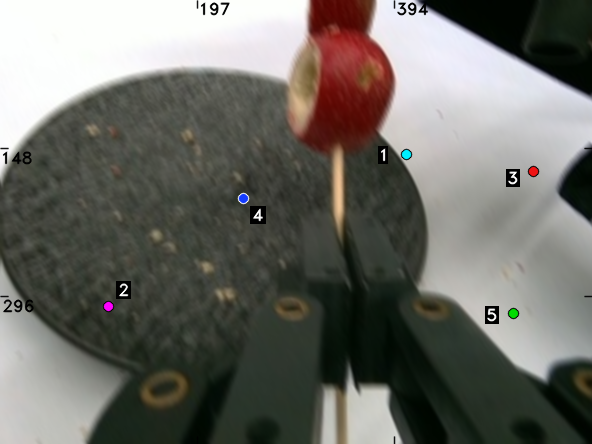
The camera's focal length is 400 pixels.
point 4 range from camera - 21.9 centimetres.
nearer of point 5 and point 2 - Point 2.
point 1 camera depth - 29.0 centimetres.
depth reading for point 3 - 30.5 centimetres.
